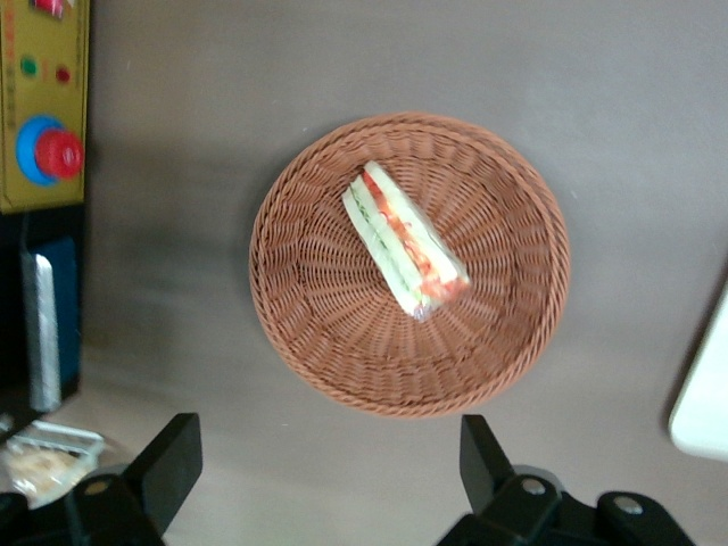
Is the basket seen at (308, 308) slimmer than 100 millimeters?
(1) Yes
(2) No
(2) No
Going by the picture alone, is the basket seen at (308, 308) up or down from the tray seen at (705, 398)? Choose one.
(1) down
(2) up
(2) up
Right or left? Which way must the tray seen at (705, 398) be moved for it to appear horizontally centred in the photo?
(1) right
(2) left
(2) left
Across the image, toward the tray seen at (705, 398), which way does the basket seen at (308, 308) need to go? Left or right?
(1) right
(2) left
(1) right
